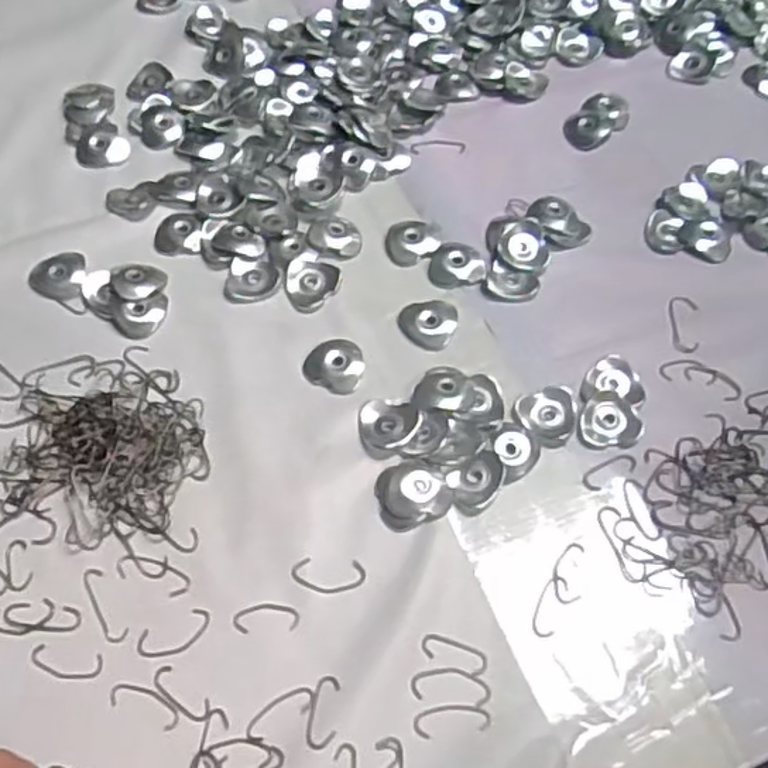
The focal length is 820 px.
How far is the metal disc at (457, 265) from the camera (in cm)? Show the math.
Endpoints: (428, 266), (486, 266)
Actual size ~ 3.9 cm
Size in the image = 486 - 428 = 58 px
Distance = focal length * actual size / size in the image = 820 * 3.9 / 58 = 55.1 cm
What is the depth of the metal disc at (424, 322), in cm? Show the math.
Endpoints: (397, 322), (458, 322)
Actual size ~ 3.9 cm
Size in the image = 458 - 397 = 61 px
Distance = focal length * actual size / size in the image = 820 * 3.9 / 61 = 52.4 cm
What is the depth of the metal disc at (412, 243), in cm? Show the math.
Endpoints: (384, 243), (441, 243)
Actual size ~ 3.9 cm
Size in the image = 441 - 384 = 57 px
Distance = focal length * actual size / size in the image = 820 * 3.9 / 57 = 56.1 cm
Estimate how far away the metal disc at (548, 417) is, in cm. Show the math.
Endpoints: (512, 416), (576, 416)
Actual size ~ 3.8 cm
Size in the image = 576 - 512 = 64 px
Distance = focal length * actual size / size in the image = 820 * 3.8 / 64 = 48.7 cm
